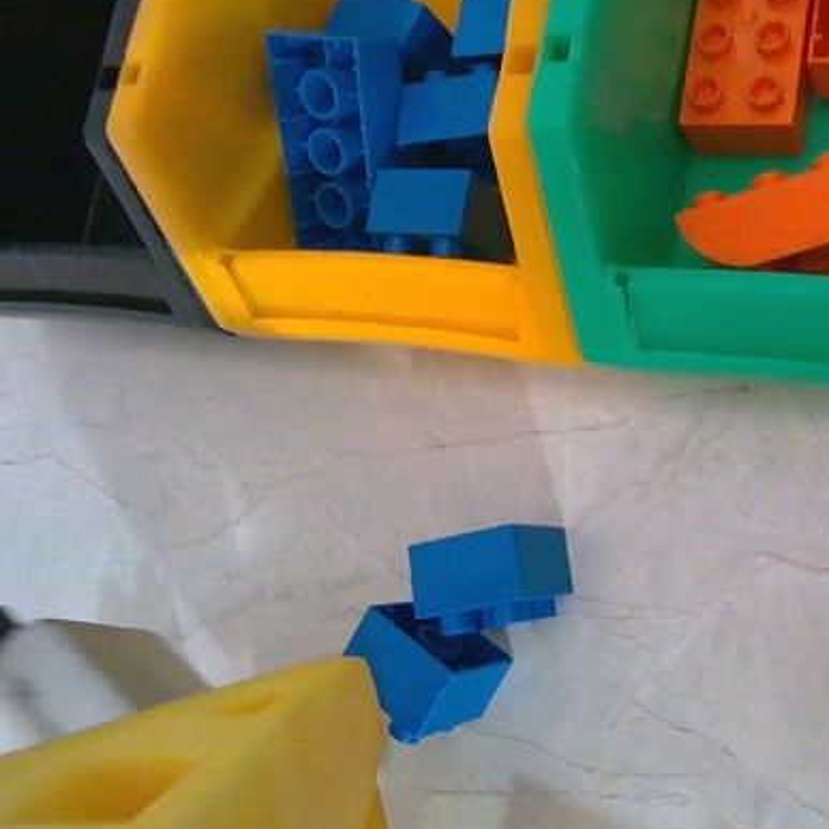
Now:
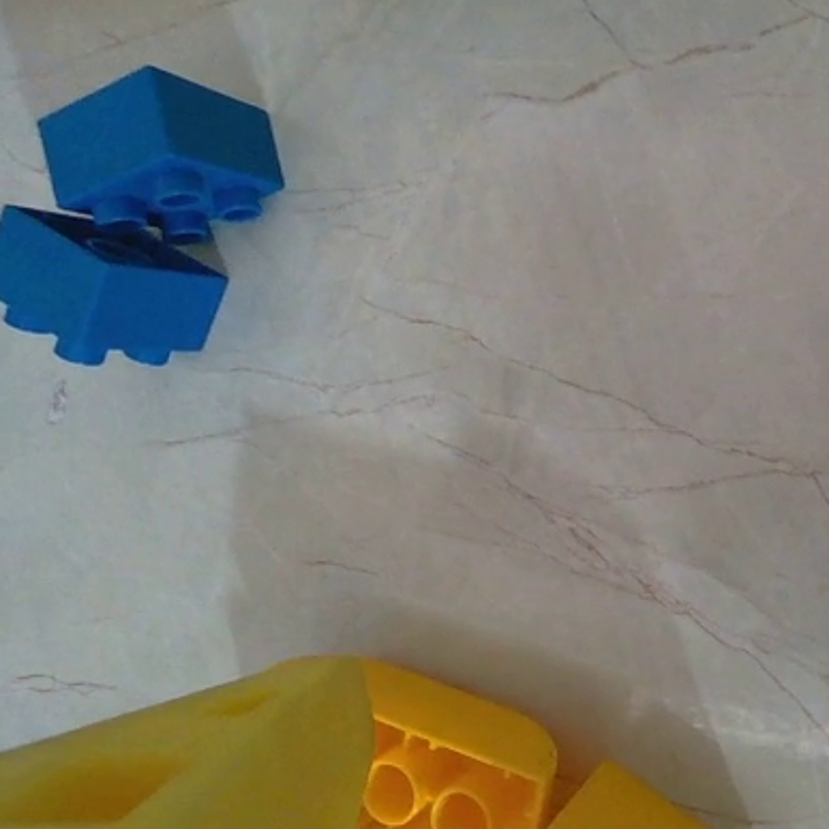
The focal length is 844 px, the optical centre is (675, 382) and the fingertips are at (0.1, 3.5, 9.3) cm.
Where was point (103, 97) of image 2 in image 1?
[469, 538]
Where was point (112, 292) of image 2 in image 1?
[449, 692]
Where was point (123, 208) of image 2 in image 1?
[465, 622]
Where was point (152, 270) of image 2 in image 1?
[476, 669]
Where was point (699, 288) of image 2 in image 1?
out of view
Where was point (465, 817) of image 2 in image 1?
out of view
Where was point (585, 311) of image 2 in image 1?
out of view
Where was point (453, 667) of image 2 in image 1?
out of view
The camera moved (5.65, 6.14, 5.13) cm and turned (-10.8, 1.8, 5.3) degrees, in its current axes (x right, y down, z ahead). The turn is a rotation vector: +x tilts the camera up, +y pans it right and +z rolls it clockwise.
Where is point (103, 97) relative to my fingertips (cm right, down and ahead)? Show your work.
Same point in image 1: (469, 538)
Lens distortion: small
With the camera's turn undone = (469, 538) rotated by (10.8, -1.8, -5.3) degrees = (453, 397)
Disparity in x = 453 - 103 = 350 px
Pixels from centre = 453 - 675 = -222 px
Depth = (focal length * move right - pixels from centre * move ahead) / disparity = (844 * 5.65 - (-222) * 5.13) / 350 = (4768.6 - (-1138.86)) / 350 = 5907.46 / 350 = 16.9 cm
Right of the camera ~ -11.6 cm
Down from the camera ~ -5.8 cm
From the fingertips = (right, down, depth) - fingertips = (-11.6, -5.8, 16.9) - (0.1, 3.5, 9.3) = (-11.7, -9.3, 7.6) cm
Between the fingers? no
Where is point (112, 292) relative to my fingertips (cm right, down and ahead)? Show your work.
Same point in image 1: (449, 692)
Lens distortion: small
With the camera's turn undone = (449, 692) rotated by (10.8, -1.8, -5.3) degrees = (454, 543)
Disparity in x = 454 - 112 = 342 px
Pixels from centre = 454 - 675 = -221 px
Depth = (focal length * move right - pixels from centre * move ahead) / disparity = (844 * 5.65 - (-221) * 5.13) / 342 = (4768.6 - (-1133.73)) / 342 = 5902.33 / 342 = 17.3 cm
Right of the camera ~ -11.7 cm
Down from the camera ~ -1.9 cm
From the fingertips = (right, down, depth) - fingertips = (-11.7, -1.9, 17.3) - (0.1, 3.5, 9.3) = (-11.8, -5.4, 8.0) cm
Between the fingers? no
